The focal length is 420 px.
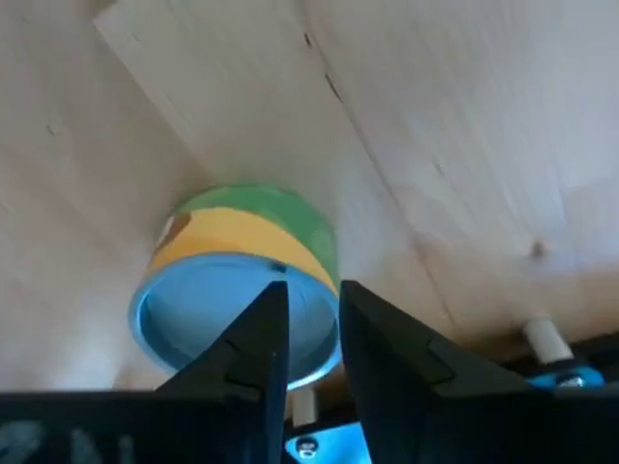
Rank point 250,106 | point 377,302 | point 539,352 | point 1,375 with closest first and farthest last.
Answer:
point 377,302 < point 250,106 < point 539,352 < point 1,375

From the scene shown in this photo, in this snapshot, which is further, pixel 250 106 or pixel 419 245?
pixel 419 245

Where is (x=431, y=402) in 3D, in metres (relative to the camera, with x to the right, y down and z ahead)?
(0.018, 0.025, 0.062)

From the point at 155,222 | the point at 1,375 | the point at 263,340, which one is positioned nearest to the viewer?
the point at 263,340

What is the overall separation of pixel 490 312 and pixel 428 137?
86 millimetres

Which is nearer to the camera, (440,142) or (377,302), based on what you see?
(377,302)

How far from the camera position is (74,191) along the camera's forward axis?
0.131m

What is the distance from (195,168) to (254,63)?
37 mm

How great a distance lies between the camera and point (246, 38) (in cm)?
10.6

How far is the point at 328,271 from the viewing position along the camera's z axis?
123 mm

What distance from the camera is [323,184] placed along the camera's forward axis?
0.134 meters

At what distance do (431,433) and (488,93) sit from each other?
92mm

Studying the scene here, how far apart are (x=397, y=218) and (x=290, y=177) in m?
0.039

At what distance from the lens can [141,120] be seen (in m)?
0.118

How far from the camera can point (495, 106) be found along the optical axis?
0.394 feet

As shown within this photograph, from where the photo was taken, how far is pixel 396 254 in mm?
153

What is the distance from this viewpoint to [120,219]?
0.139 meters

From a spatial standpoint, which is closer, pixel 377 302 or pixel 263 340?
pixel 263 340

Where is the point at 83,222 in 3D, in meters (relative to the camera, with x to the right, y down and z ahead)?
(-0.079, -0.003, 0.139)

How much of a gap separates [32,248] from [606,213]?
0.655 feet

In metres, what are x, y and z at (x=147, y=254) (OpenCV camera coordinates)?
(-0.059, 0.008, 0.149)

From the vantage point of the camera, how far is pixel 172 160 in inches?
4.96

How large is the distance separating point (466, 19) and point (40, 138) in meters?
0.123
